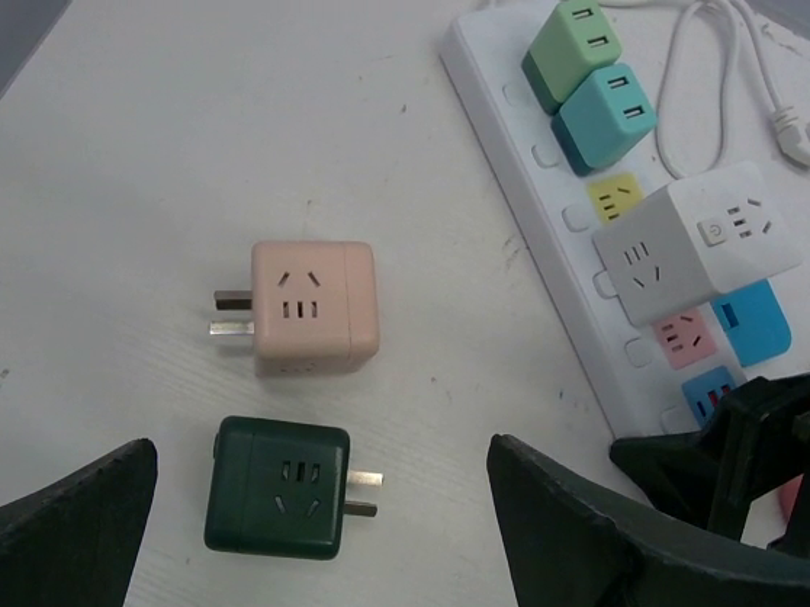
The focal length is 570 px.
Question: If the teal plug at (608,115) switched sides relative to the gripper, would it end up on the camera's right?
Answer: no

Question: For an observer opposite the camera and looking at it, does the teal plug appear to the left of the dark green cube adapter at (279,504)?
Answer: yes

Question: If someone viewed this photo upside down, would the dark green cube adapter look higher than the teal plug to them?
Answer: yes

